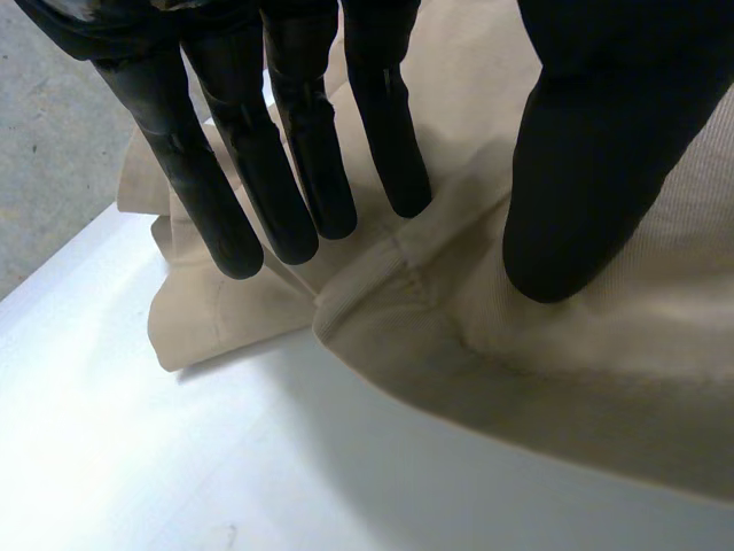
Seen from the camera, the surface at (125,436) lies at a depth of 7.4 in.
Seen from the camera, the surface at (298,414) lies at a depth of 5.9 in.
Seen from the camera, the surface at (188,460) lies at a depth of 6.3 in.
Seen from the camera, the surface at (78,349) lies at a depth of 11.0 in.
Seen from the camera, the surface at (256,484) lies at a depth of 5.5 in.
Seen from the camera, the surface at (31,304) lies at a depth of 16.8 in.
